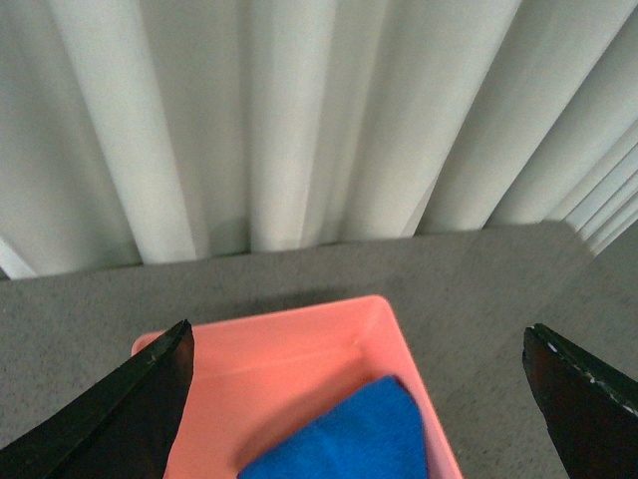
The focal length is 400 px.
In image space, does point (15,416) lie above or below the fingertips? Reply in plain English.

Point (15,416) appears below the fingertips in the 2D image.

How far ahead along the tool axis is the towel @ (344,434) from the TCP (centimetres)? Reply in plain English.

The towel @ (344,434) lies ahead of the gripper tips, along the gripper axis, by 14.8 centimeters.

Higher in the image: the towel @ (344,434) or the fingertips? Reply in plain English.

In the image, the fingertips appear higher than the towel @ (344,434).

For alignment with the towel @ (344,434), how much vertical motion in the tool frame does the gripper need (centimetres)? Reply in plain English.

In the gripper's frame, the towel @ (344,434) sits relative to its pointing line, up or down, at 25.8 centimeters down.

